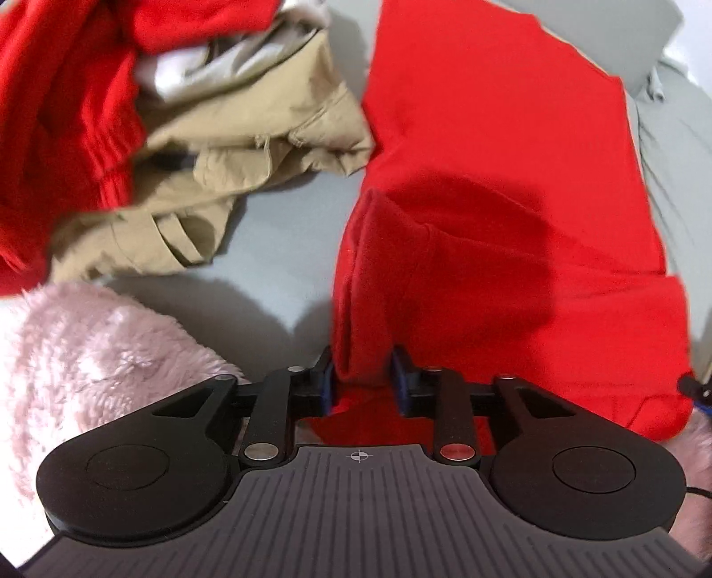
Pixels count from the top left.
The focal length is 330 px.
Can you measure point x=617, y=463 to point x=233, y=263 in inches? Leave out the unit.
7
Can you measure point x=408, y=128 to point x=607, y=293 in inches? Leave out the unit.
7
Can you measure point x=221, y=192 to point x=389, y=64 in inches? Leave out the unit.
7
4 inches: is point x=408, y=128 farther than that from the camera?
Yep
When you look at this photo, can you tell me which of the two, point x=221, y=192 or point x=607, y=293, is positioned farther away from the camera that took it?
point x=607, y=293
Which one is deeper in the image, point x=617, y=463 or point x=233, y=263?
point x=233, y=263
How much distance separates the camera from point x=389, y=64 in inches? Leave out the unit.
9
